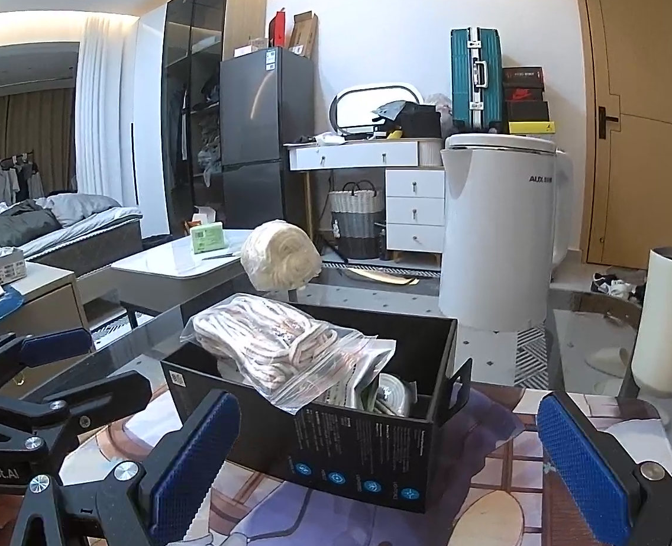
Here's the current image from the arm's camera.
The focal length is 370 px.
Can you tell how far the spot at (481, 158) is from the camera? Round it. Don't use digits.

Thirty-five centimetres

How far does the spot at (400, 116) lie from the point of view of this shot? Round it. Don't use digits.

One hundred ninety-three centimetres

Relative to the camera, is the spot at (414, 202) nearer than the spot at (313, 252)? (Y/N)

N

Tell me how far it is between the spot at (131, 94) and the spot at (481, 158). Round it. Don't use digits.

Three hundred sixty-one centimetres

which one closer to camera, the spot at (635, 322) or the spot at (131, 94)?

The spot at (635, 322)

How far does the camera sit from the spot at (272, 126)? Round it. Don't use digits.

Two hundred eighteen centimetres

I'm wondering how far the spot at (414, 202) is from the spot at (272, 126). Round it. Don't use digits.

One hundred three centimetres

